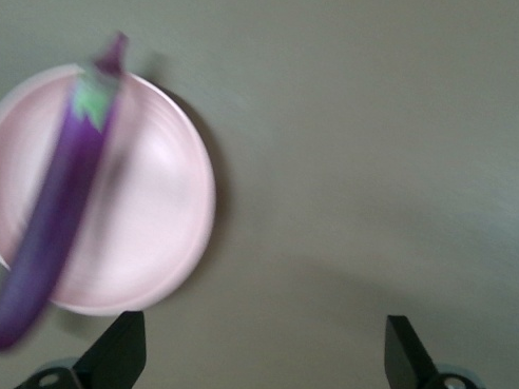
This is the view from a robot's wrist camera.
If the gripper swept sideways toward the purple eggplant seen at column 38, row 263, which of its sides, right or left, would the gripper reach first, as seen from the camera?
1) right 2) left
1
Which way should the wrist camera pan, left or right, to bring the pink plate seen at column 143, row 234 to the middle of the image?
1) left 2) right
1
